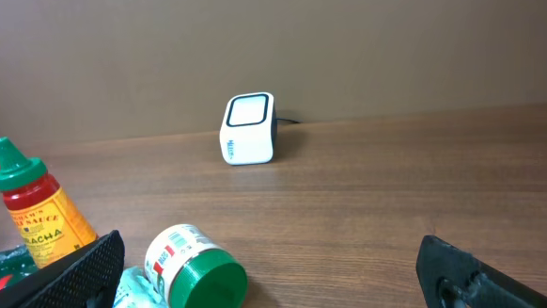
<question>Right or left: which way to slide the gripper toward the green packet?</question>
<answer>To bring the tool in line with the green packet, nudge it left.</answer>
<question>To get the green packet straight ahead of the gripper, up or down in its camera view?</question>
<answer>In the camera picture, the vertical way to aim at the green packet is down.</answer>
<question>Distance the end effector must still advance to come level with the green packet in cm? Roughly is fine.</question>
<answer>To be level with the green packet, the gripper must still advance 19 cm.</answer>
